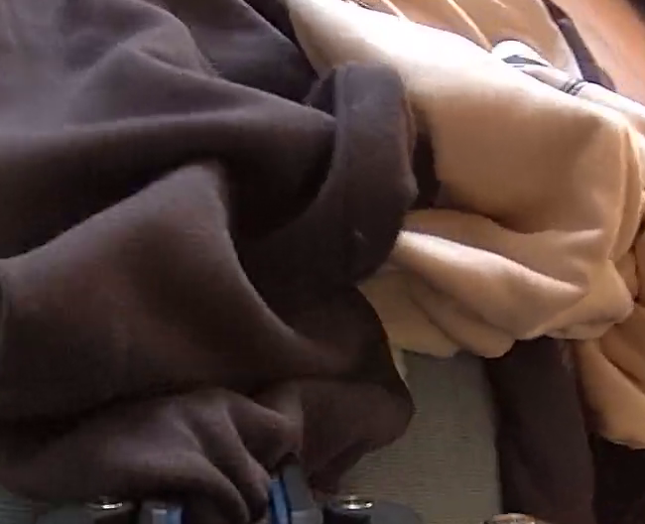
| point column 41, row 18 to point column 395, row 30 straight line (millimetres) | 115 |
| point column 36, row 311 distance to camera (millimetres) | 117 |
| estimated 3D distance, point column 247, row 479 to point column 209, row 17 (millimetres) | 188 |
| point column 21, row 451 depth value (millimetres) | 129 |
